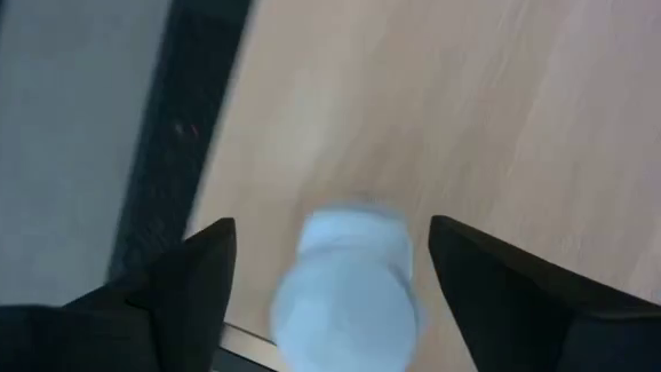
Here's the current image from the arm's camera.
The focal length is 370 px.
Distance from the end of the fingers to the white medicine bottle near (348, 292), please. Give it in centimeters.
2 centimeters.

